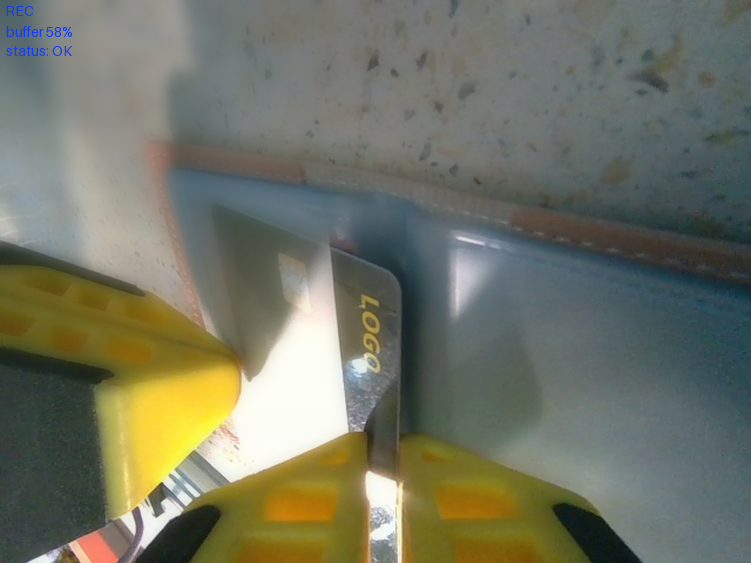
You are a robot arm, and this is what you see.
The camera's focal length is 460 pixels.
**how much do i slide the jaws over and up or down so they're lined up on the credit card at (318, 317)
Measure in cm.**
Left: 1.4 cm, then up: 2.4 cm.

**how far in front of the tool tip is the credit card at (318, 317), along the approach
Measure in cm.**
Around 1.6 cm.

